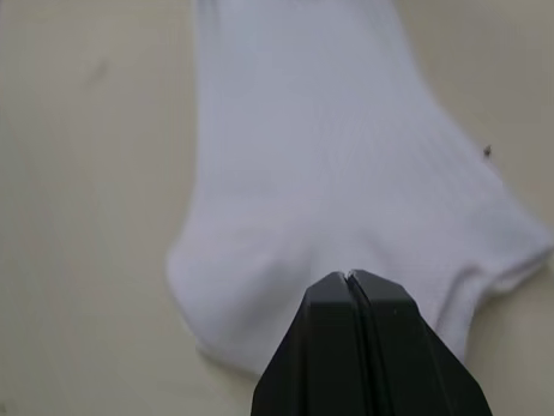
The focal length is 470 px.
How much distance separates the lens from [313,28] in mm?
202

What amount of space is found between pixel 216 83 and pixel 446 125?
88mm

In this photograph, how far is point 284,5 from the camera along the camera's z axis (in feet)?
0.693

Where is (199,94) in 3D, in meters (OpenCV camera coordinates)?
(-0.030, -0.044, 0.187)

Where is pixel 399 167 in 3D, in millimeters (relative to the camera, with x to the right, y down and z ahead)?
(38, -13, 144)

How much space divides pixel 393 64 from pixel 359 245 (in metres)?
0.090

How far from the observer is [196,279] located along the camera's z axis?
0.425 feet

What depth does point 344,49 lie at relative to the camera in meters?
0.191

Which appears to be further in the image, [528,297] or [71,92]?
[71,92]

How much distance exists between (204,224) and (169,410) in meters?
0.054

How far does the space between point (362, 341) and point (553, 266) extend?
89 millimetres

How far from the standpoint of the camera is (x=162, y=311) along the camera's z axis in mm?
133

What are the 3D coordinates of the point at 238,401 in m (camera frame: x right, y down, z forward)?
(-0.010, 0.049, 0.116)

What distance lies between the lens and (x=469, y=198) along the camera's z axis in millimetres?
131

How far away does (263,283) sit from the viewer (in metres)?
0.120

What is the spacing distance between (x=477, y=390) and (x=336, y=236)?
71 millimetres

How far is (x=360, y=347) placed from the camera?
6.5 centimetres

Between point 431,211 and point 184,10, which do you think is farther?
point 184,10

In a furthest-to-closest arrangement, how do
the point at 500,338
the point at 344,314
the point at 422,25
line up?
the point at 422,25
the point at 500,338
the point at 344,314

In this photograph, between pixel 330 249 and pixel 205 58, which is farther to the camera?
pixel 205 58

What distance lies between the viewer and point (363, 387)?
0.195ft

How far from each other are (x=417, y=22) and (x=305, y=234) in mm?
122

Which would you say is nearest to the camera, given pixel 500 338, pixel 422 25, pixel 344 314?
pixel 344 314
